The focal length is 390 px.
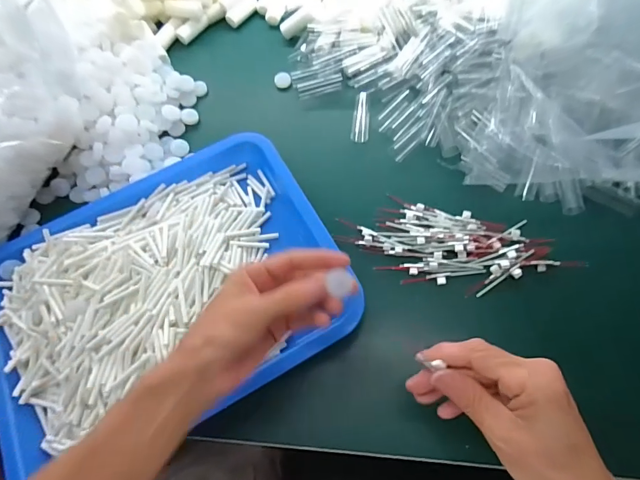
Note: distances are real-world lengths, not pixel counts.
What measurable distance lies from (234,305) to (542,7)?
44.0cm

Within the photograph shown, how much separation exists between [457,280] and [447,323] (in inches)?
1.76

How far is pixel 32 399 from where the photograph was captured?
14.62 inches

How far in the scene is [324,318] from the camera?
0.293 metres

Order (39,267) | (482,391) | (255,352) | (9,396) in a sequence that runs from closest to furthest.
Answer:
1. (482,391)
2. (255,352)
3. (9,396)
4. (39,267)

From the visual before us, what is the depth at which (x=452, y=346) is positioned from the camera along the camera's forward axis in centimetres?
25.9

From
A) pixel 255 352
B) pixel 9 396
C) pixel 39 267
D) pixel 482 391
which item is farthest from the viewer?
pixel 39 267

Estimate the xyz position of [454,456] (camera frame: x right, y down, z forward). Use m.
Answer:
(0.126, 0.201, 0.355)

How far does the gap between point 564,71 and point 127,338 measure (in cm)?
52.3

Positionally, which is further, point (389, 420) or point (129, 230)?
point (129, 230)

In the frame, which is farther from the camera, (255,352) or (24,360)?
(24,360)

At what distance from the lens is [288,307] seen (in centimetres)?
28.5

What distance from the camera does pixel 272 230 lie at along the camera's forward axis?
1.416 feet

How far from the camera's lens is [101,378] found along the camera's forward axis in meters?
0.356

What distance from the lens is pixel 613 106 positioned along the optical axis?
1.305 ft

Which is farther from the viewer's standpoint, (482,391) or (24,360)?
(24,360)

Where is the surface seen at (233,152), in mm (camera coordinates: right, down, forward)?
(-99, -101, 462)

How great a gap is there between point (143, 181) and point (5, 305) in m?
0.174

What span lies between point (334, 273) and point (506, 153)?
9.51 inches

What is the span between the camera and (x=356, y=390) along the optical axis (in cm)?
39.4

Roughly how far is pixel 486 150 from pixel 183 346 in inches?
13.37

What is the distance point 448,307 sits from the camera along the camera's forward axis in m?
0.385

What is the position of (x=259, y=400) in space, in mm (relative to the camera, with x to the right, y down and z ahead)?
(-56, 151, 373)
